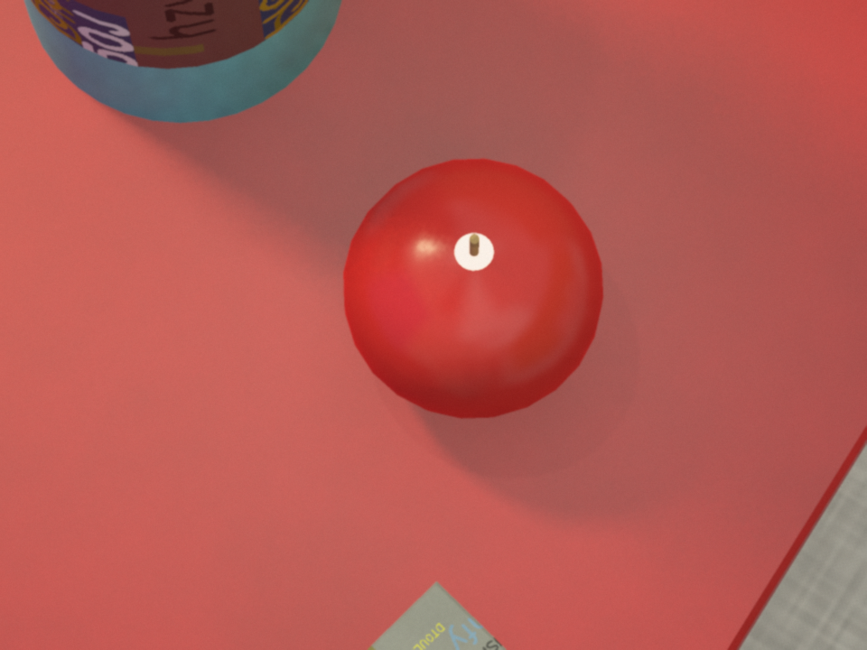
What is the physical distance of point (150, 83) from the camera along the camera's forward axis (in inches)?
32.12

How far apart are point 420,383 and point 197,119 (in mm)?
112

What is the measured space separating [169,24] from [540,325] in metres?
0.119

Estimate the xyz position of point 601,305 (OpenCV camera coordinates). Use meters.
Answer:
(0.043, -0.005, 0.799)

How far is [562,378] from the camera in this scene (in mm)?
788

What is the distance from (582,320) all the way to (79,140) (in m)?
0.154

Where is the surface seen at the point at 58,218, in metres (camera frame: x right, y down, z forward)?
(-0.100, -0.029, 0.835)

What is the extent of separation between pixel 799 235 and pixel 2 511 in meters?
0.223

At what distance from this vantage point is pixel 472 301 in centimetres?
76.6

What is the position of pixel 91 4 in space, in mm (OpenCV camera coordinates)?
(-84, -79, 771)

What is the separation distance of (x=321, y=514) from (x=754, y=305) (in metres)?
0.127

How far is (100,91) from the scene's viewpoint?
0.835 metres

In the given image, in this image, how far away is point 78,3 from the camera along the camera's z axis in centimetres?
77.5

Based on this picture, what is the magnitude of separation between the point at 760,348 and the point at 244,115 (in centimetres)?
15.2

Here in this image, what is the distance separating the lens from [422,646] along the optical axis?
0.730 metres

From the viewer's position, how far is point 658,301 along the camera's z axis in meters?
0.828

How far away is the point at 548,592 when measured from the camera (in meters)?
0.805

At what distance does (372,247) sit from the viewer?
30.66 inches
